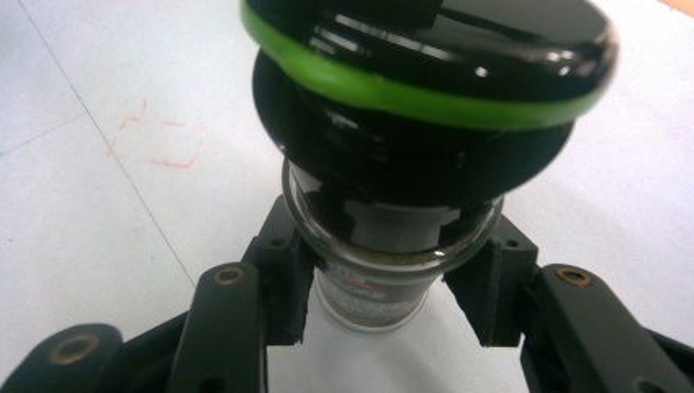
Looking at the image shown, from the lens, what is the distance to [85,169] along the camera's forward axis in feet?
0.529

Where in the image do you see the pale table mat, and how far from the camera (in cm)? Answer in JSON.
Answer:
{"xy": [74, 246], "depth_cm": 14.4}

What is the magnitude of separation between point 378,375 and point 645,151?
0.156 metres

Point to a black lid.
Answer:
(426, 49)

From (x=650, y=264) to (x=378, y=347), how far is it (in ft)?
0.365

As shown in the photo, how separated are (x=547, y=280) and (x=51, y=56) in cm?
25.7

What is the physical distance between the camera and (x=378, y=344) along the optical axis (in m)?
0.125

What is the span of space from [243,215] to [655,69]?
223 millimetres

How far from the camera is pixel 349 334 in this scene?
127mm

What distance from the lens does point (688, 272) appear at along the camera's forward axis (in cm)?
13.6

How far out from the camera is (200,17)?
0.211 meters

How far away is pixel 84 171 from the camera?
0.161 meters

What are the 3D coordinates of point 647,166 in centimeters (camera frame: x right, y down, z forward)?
(13.5, -1.3, 15.9)

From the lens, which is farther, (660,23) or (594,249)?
(660,23)

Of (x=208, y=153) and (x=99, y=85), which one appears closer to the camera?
(x=208, y=153)

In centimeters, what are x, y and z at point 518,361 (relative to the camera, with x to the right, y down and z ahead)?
(5.9, 5.7, 12.2)

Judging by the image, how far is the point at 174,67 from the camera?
0.191 metres

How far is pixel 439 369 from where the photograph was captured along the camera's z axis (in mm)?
121

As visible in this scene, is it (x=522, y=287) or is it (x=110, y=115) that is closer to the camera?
(x=522, y=287)
